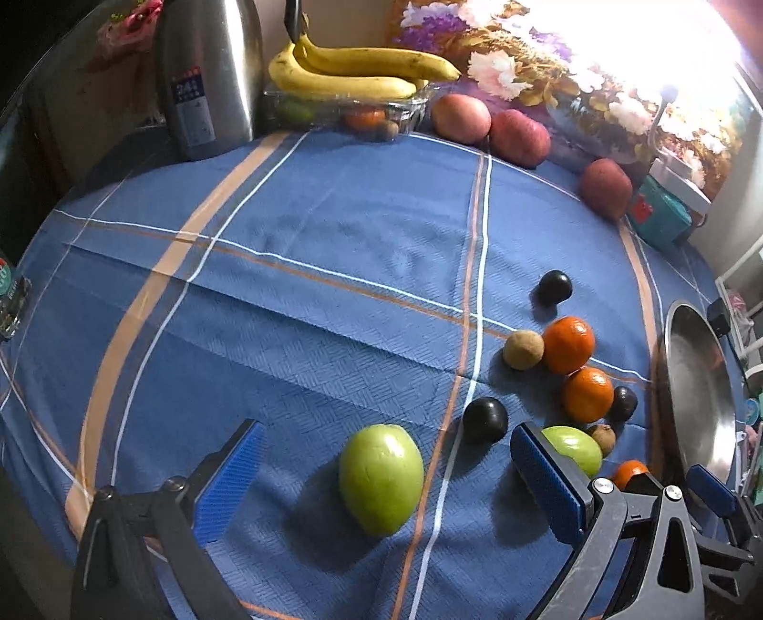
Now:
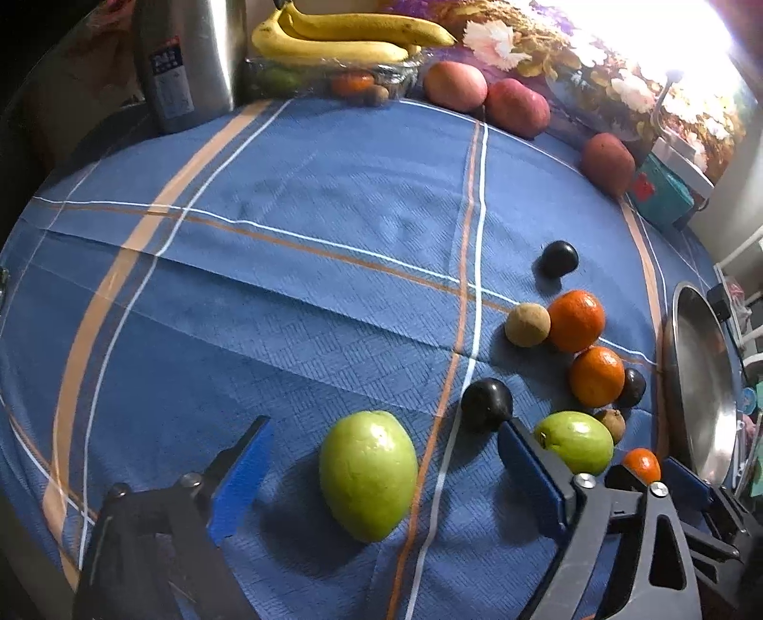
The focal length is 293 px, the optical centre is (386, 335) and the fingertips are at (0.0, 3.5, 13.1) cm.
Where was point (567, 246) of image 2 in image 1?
[562, 276]
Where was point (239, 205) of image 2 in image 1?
[264, 238]
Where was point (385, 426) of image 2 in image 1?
[397, 436]
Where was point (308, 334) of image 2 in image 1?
[330, 358]
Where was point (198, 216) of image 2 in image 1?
[225, 246]
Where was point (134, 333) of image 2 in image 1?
[167, 351]
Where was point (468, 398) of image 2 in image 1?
[468, 415]
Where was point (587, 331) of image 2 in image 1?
[578, 354]
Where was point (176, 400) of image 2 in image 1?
[208, 413]
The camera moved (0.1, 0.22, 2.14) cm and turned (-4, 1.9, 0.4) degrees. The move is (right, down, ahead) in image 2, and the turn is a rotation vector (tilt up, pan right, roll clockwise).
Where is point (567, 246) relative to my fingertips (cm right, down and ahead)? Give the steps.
Match in image 1: (562, 276)
Lens distortion: too large to triangulate
Estimated depth ≈ 15.9 cm
Right of the camera ≈ 11.9 cm
Down from the camera ≈ -5.8 cm
From the fingertips = (right, down, depth) − fingertips = (11.9, -5.8, 15.9) − (0.0, 3.5, 13.1) = (11.9, -9.3, 2.8) cm
Would the fingertips close on that exact spot? no
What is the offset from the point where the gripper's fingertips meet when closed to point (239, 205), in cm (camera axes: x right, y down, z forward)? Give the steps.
Match in image 1: (264, 238)
Lens distortion: too large to triangulate
Estimated depth ≈ 15.8 cm
Right of the camera ≈ -9.4 cm
Down from the camera ≈ -8.3 cm
From the fingertips = (right, down, depth) − fingertips = (-9.4, -8.3, 15.8) − (0.0, 3.5, 13.1) = (-9.4, -11.8, 2.7) cm
Would the fingertips close on that exact spot? no
